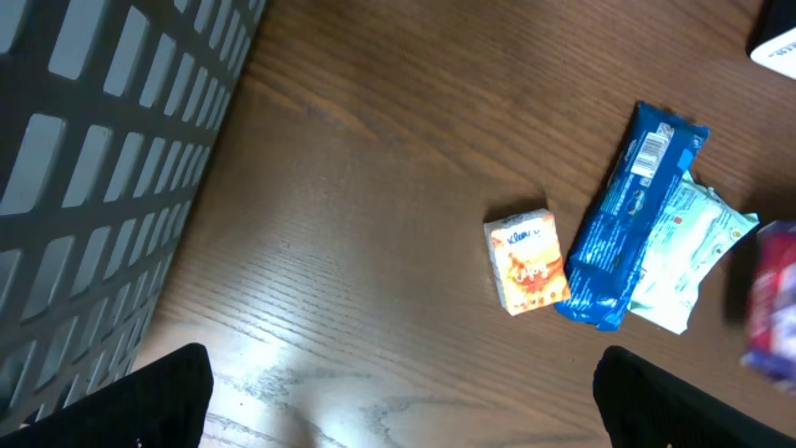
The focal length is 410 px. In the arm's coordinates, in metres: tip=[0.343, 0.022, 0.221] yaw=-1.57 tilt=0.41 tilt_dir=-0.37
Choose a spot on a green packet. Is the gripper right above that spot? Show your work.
Green packet: pixel (698, 229)
Spot straight below the gripper: (353, 245)
Offset right in the image ≈ 0.276 m
Offset up in the image ≈ 0.016 m
Image right, in the arm's axes = (cos(yaw), sin(yaw)) = (cos(-1.57), sin(-1.57)) = (0.001, -1.000)
Image up, in the arm's axes = (-sin(yaw), cos(yaw)) = (1.000, 0.001)
Move = offset right × image right + offset up × image up = 0.276 × (0.001, -1.000) + 0.016 × (1.000, 0.001) = (0.016, -0.276) m
New position = tip + move = (0.343, 0.022) + (0.016, -0.276) = (0.359, -0.254) m
Distance to move = √(0.016² + (-0.276)²) = 0.276 m
Lined up (within 0.02 m)? 0.276 ≥ 0.02, so no
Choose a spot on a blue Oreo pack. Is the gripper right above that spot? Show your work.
Blue Oreo pack: pixel (664, 142)
Spot straight below the gripper: (353, 245)
Offset right in the image ≈ 0.243 m
Offset up in the image ≈ 0.085 m
Image right, in the arm's axes = (cos(yaw), sin(yaw)) = (cos(-1.57), sin(-1.57)) = (0.001, -1.000)
Image up, in the arm's axes = (-sin(yaw), cos(yaw)) = (1.000, 0.001)
Move = offset right × image right + offset up × image up = 0.243 × (0.001, -1.000) + 0.085 × (1.000, 0.001) = (0.085, -0.243) m
New position = tip + move = (0.343, 0.022) + (0.085, -0.243) = (0.428, -0.221) m
Distance to move = √(0.085² + (-0.243)²) = 0.257 m
Lined up (within 0.02 m)? 0.257 ≥ 0.02, so no
